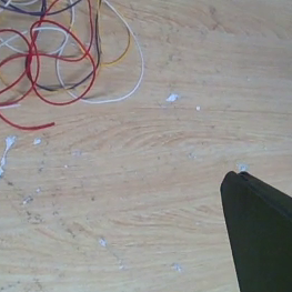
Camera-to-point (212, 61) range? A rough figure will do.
I'd estimate 50 cm.
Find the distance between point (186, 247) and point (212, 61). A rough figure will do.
Best guess: 21 cm.
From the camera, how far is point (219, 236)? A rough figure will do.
Depth: 47 cm.
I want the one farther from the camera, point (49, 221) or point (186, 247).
Point (186, 247) is farther.
